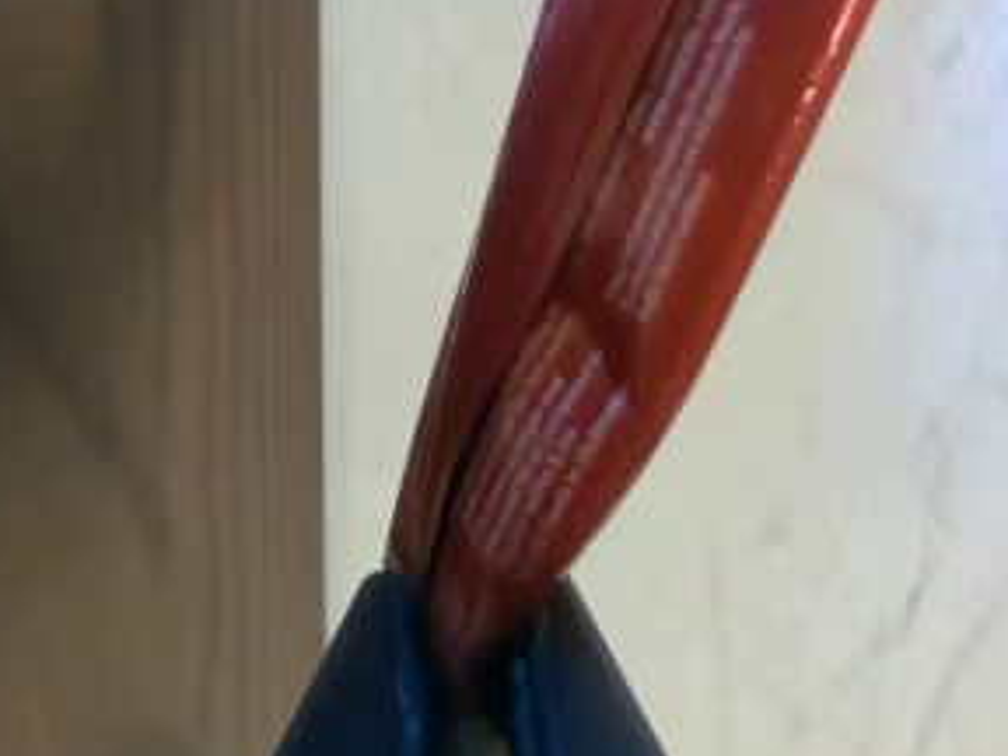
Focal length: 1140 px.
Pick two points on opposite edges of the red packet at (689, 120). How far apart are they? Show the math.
Physical size ≈ 1.9 cm
Opposite edges: (534, 48), (791, 168)
Apparent size = √((791 - 534)² + (168 - 48)²) = 284 px
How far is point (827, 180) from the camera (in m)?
0.206
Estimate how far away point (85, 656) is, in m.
0.216
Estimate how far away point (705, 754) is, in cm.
29.3
